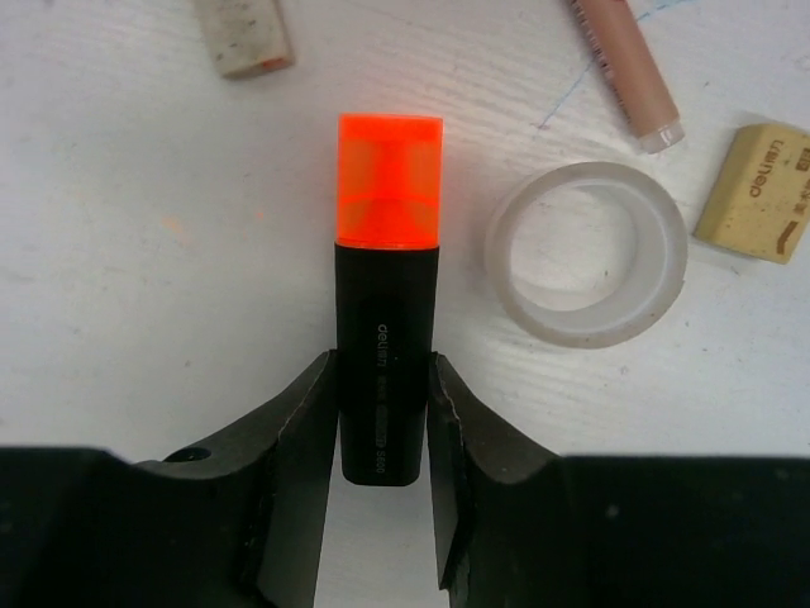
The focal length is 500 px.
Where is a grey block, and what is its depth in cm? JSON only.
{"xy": [248, 32], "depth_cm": 12.6}
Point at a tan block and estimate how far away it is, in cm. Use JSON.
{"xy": [762, 175], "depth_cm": 12.7}
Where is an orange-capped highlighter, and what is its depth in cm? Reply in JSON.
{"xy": [385, 252], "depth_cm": 12.4}
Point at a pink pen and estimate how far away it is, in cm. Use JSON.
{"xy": [627, 70], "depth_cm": 12.6}
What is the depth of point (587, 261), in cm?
14.5
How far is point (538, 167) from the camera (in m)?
0.140
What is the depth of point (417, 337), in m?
0.133
